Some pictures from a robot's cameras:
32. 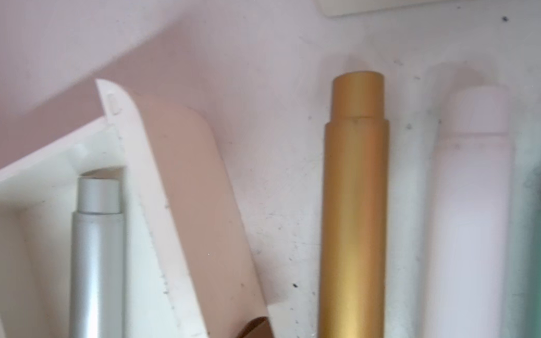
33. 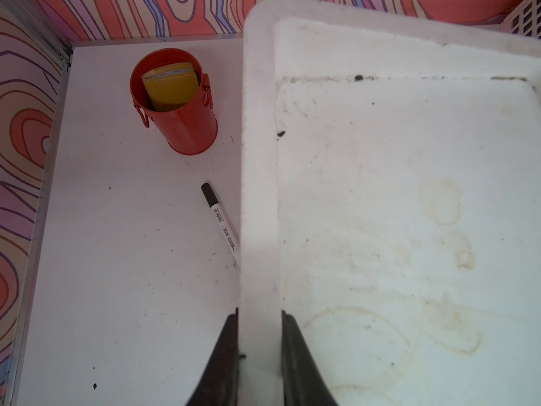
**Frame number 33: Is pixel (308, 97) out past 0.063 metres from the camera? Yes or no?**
yes

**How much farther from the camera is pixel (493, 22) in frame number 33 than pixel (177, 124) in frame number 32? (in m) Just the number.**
0.315

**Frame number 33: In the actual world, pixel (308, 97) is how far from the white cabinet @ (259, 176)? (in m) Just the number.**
0.068

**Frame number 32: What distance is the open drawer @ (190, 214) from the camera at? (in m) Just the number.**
0.160

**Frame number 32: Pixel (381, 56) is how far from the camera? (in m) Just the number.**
0.200

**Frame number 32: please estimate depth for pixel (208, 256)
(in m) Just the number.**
0.163

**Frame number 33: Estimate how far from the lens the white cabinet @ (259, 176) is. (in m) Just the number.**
0.094

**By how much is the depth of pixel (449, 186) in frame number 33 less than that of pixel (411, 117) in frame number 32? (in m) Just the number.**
0.062

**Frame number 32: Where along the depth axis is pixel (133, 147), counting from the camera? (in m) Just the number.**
0.149

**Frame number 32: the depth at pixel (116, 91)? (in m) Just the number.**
0.151

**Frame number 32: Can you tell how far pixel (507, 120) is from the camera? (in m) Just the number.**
0.166

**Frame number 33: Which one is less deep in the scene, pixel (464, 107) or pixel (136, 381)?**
pixel (464, 107)

